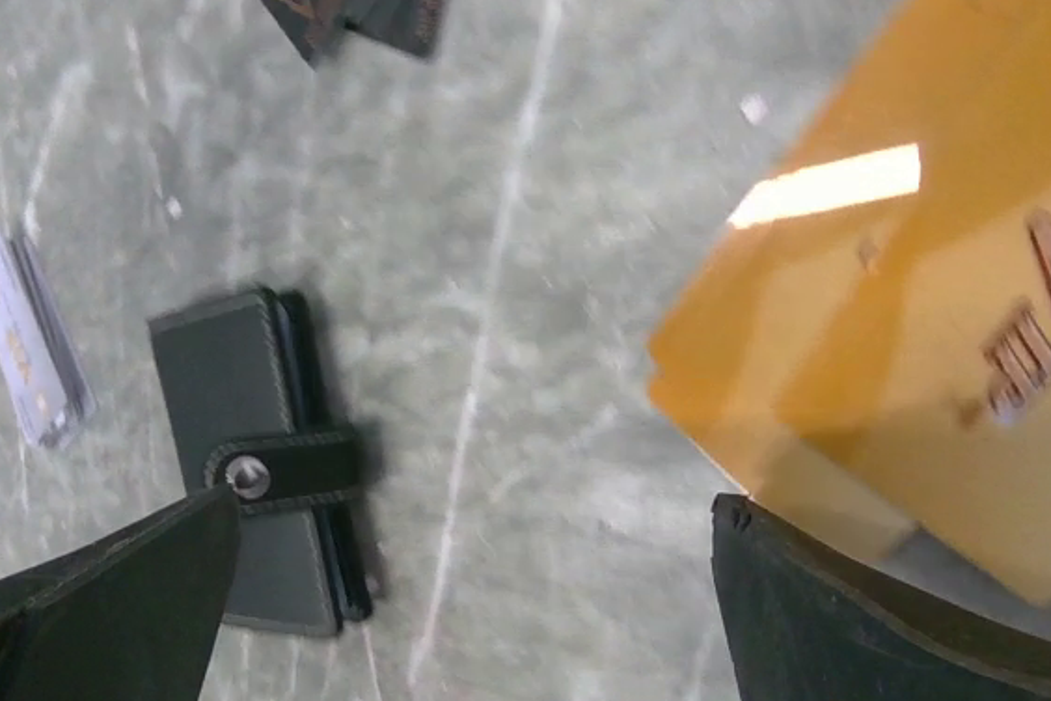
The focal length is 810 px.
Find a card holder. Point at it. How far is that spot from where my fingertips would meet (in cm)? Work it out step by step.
Where the fingertips would meet: pixel (469, 506), depth ≈ 14.9 cm
Card holder: pixel (263, 444), depth ≈ 21.6 cm
Ahead = object depth − fingertip depth = 21.6 − 14.9 = 6.7 cm
Right of the fingertips ≈ -5.8 cm
Down from the fingertips ≈ -0.8 cm
Distance = √(ahead² + right² + down²) = √(6.7² + (-5.8)² + (-0.8)²) = 8.9 cm
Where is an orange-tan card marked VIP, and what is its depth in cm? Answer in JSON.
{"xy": [1037, 371], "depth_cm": 12.2}
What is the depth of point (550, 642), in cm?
20.4
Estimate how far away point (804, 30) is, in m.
0.136
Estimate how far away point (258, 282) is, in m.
0.251
